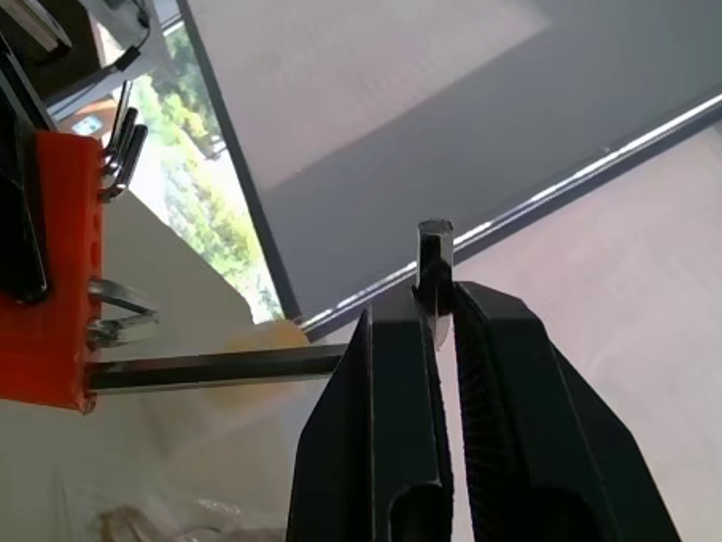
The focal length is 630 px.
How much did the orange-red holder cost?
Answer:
I can't tell its price from the photo.
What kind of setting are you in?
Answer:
I'm indoors, near a window with greenery outside.
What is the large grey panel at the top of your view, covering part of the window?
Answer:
A window blind.
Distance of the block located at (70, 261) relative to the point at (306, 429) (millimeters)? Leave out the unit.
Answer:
65
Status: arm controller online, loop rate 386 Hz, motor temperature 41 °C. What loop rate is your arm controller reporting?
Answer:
386 Hz.
